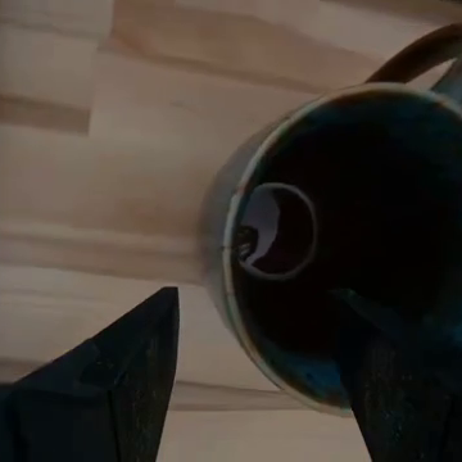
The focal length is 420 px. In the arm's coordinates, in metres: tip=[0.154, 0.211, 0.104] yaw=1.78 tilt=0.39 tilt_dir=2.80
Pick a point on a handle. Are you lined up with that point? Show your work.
Handle: pixel (461, 42)
Where the gripper would land: (193, 266)
Gap right in the image ≈ 0.075 m
Gap up in the image ≈ 0.082 m
Image right, in the arm's axes = (cos(yaw), sin(yaw)) = (cos(1.78), sin(1.78)) = (-0.208, 0.978)
Image up, in the arm's axes = (-sin(yaw), cos(yaw)) = (-0.978, -0.208)
Move = gap right × image right + gap up × image up = 0.075 × (-0.208, 0.978) + 0.082 × (-0.978, -0.208) = (-0.096, 0.056) m
Goal = tip + move = (0.154, 0.211) + (-0.096, 0.056) = (0.058, 0.267) m
Length of the move = √((-0.096)² + 0.056²) = 0.111 m
Lined up (within 0.02 m)? 0.111 ≥ 0.02, so no
